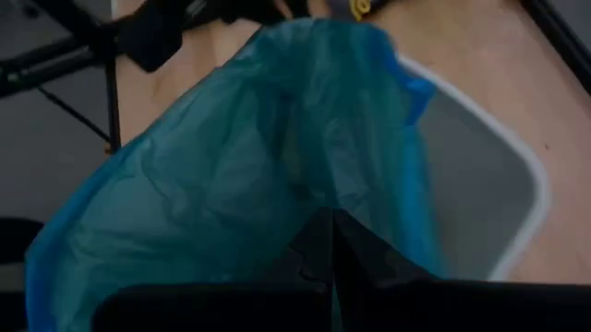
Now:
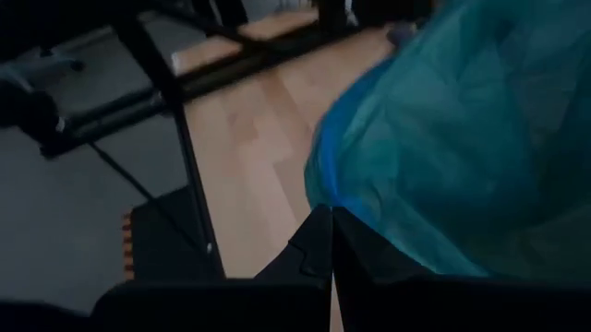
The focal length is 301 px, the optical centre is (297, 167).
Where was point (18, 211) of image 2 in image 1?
[9, 124]
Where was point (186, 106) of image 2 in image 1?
[117, 60]
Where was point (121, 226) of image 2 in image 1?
[103, 149]
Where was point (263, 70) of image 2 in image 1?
[196, 26]
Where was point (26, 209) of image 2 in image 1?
[15, 123]
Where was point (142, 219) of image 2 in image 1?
hidden
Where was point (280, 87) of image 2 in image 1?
[208, 49]
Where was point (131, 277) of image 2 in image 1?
hidden
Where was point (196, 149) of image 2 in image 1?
[120, 111]
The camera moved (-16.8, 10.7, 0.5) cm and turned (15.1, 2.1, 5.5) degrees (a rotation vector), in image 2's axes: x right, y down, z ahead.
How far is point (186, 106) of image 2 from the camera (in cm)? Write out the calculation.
Match in image 1: (117, 60)
Lens distortion: small
Corrected for the turn = (117, 60) rotated by (-15.1, -2.1, -5.5) degrees = (105, 159)
Parallax in x = 105 − 186 = -81 px
Pixels from centre = 105 − 297 = -192 px
Depth = (focal length × move right − pixels from centre × move ahead) / parallax = (301 × (-16.8) − (-192) × 0.5) / (-81) = (-5056.8 − (-96)) / (-81) = -4960.8 / (-81) = 61.2 cm
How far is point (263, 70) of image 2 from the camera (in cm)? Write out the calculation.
Match in image 1: (196, 26)
Lens distortion: small
Corrected for the turn = (196, 26) rotated by (-15.1, -2.1, -5.5) degrees = (183, 122)
Parallax in x = 183 − 263 = -80 px
Pixels from centre = 183 − 297 = -114 px
Depth = (focal length × move right − pixels from centre × move ahead) / parallax = (301 × (-16.8) − (-114) × 0.5) / (-80) = (-5056.8 − (-57)) / (-80) = -4999.8 / (-80) = 62.5 cm
